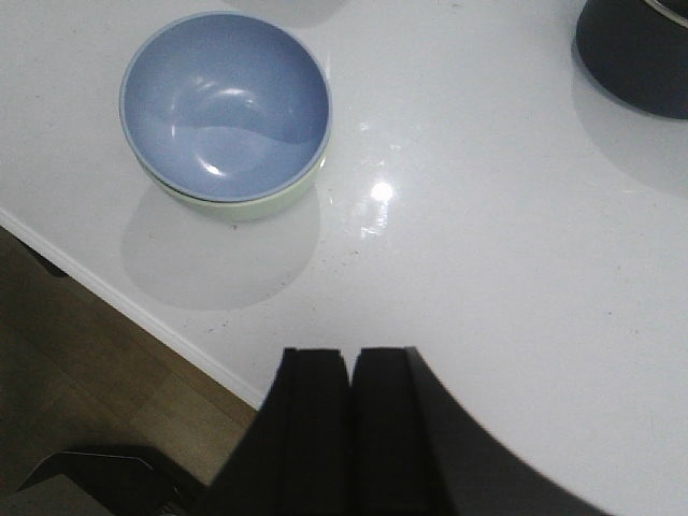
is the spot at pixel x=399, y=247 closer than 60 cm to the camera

yes

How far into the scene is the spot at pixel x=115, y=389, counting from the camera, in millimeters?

1029 mm from the camera.

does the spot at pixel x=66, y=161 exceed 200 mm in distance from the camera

yes

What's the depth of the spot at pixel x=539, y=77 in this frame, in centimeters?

Somewhere near 46.9 cm.

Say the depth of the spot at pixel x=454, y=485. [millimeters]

Its depth is about 73 mm.

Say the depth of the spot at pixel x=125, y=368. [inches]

Around 41.2 in.

